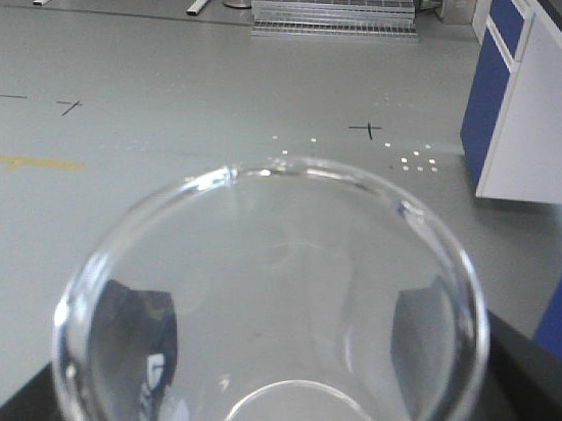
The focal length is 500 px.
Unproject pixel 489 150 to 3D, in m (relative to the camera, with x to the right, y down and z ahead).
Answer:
(0.644, -0.185, 1.553)

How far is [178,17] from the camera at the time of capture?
10.513ft

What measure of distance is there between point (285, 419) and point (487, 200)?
180.5 centimetres

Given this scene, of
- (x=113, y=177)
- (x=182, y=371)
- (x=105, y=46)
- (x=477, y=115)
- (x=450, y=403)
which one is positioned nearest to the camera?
(x=450, y=403)

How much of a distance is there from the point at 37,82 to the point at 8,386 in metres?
1.713

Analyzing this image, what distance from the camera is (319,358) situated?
12.1 cm

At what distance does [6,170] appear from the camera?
74.70 inches

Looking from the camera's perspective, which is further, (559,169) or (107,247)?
(559,169)

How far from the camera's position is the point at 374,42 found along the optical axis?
2912 millimetres

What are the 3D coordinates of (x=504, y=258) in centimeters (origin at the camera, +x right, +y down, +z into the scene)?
(68.0, 14.4, 154.7)

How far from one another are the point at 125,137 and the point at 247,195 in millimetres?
2085

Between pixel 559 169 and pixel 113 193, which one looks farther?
pixel 113 193

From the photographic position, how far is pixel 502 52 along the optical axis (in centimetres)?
149.0

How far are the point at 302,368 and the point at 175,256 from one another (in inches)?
1.59

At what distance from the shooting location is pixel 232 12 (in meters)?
3.273

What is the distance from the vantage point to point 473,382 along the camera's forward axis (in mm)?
86

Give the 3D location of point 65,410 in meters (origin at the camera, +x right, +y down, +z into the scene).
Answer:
(-0.034, 0.032, 0.083)

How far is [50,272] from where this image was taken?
58.97 inches

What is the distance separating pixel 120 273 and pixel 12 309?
1484 millimetres

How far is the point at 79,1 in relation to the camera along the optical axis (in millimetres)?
3417

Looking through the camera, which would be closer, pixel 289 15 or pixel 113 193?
pixel 113 193

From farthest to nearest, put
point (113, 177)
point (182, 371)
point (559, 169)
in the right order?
point (113, 177), point (559, 169), point (182, 371)

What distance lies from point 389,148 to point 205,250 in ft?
6.495
